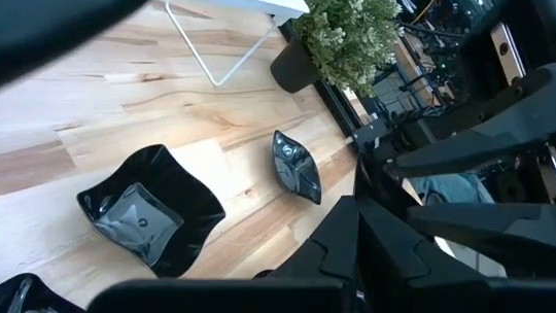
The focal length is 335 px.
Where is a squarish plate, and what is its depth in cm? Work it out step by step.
Position in the image: (149, 209)
Endpoints: (115, 172), (198, 255)
Apparent size = sqrt((198 - 115)^2 + (255 - 172)^2) = 117 px
Physical size ≈ 9.0 cm
Distance from the camera = focal length * physical size / apparent size = 335 * 9.0 / 117 = 25.8 cm
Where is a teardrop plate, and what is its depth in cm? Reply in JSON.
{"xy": [295, 165], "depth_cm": 45.2}
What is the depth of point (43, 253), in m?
0.218
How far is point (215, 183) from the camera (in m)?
0.360
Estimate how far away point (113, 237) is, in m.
0.244
